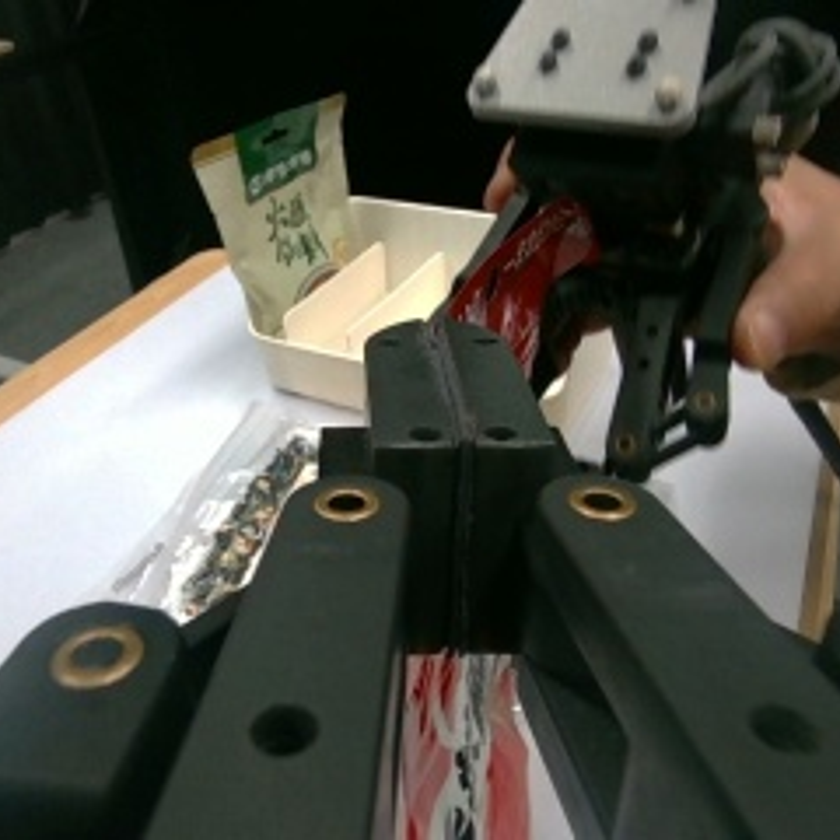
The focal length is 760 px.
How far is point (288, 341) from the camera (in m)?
0.51
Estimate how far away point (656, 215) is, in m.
0.21
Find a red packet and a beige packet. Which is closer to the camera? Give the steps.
Red packet: pixel (558, 236), depth ≈ 21.6 cm
Beige packet: pixel (271, 166), depth ≈ 49.5 cm
Depths: 21.6 < 49.5
Closer to the camera: red packet
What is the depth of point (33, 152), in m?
2.50
